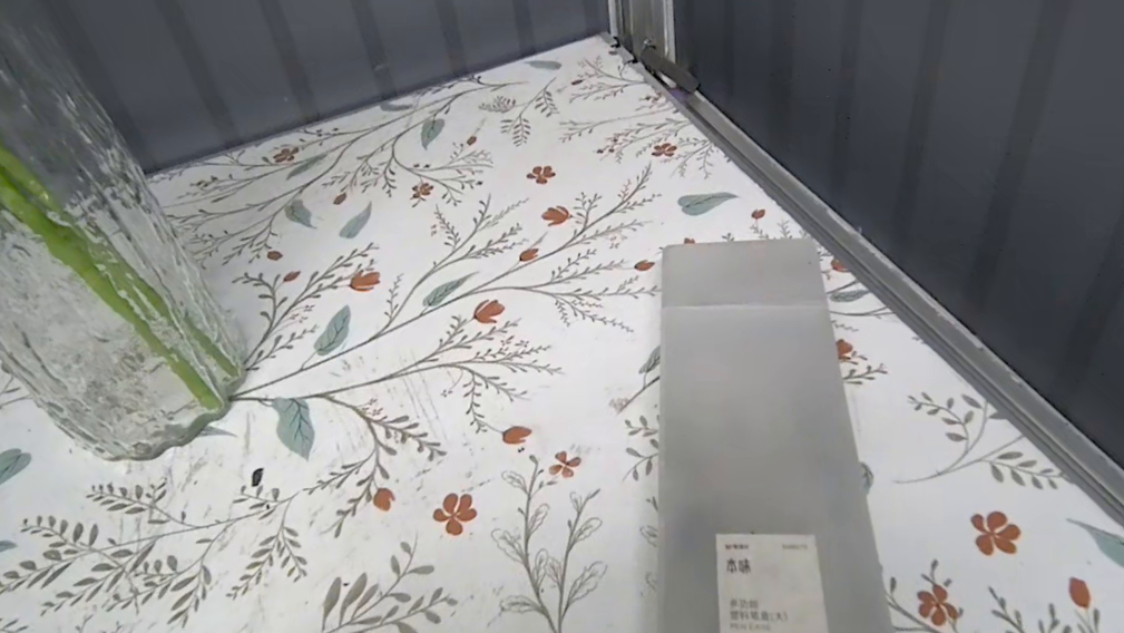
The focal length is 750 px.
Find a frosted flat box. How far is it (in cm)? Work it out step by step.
Location: (771, 477)
Opposite edges: (660, 523), (871, 523)
Size in the image = 871 - 660 = 211 px
Actual size: about 6.9 cm
Depth = focal length * actual size / size in the image = 750 * 6.9 / 211 = 24.5 cm
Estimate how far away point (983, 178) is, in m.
0.333
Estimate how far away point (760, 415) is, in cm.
28.0
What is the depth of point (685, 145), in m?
0.452
